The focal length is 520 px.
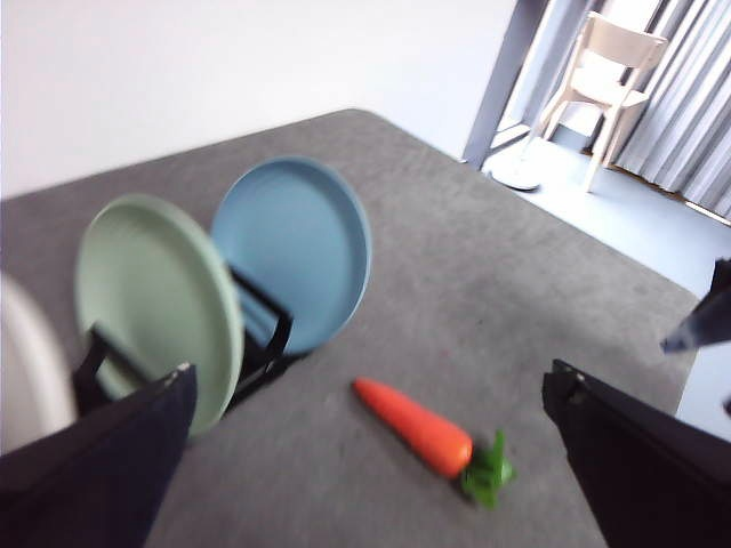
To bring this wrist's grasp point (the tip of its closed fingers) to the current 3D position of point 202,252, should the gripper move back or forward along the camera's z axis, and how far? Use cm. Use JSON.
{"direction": "forward", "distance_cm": 27.5}

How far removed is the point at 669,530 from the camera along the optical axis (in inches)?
3.45

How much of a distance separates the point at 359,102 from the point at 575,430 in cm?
109.2

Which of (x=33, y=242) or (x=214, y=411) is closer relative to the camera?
(x=214, y=411)

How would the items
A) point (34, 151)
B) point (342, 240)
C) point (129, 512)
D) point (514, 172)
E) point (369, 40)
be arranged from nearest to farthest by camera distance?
point (129, 512) < point (342, 240) < point (34, 151) < point (369, 40) < point (514, 172)

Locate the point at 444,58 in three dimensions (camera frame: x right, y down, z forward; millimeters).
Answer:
(179, -546, 1314)

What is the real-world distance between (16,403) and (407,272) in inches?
18.56

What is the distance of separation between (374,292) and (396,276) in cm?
5.1

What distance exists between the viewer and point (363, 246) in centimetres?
50.5

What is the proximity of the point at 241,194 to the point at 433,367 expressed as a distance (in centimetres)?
29.2

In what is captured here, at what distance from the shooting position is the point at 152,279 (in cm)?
47.3

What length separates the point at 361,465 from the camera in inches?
19.08

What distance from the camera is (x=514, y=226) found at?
2.891ft

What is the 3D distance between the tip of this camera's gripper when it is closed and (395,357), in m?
0.473

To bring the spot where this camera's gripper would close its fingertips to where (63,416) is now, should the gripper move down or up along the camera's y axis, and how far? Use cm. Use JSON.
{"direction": "down", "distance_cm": 5.5}

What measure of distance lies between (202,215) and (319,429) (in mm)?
363

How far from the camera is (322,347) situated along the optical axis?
587mm

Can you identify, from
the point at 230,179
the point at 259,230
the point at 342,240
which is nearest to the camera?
the point at 342,240

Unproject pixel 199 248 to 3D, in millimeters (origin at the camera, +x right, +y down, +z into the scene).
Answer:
(-138, -21, 409)

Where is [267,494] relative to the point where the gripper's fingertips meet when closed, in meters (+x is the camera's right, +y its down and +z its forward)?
(-0.090, 0.160, 0.309)

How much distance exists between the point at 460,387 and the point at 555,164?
8.960 feet

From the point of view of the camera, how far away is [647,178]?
3.054 meters

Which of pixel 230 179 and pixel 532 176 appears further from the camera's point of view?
pixel 532 176

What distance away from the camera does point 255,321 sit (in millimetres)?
546

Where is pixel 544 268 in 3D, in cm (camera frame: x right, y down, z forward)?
(26.4, -0.9, 80.4)

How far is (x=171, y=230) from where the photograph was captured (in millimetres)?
433

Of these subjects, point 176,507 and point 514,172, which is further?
point 514,172
